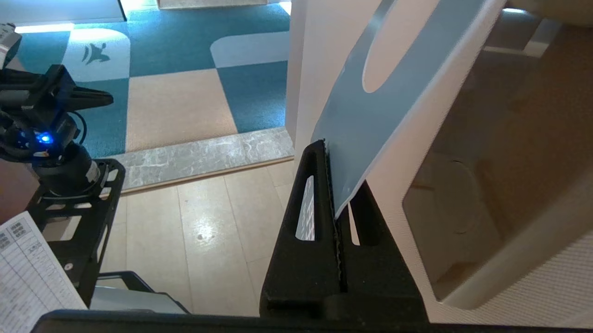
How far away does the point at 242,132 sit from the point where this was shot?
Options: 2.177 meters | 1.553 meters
1.553 meters

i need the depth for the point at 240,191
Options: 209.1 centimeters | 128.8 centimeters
128.8 centimeters

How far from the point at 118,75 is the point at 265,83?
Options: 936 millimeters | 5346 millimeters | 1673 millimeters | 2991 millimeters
936 millimeters

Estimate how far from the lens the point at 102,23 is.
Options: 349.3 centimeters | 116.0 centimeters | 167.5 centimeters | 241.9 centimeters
241.9 centimeters

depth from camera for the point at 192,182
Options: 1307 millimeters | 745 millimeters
1307 millimeters

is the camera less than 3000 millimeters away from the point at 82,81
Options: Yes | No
Yes

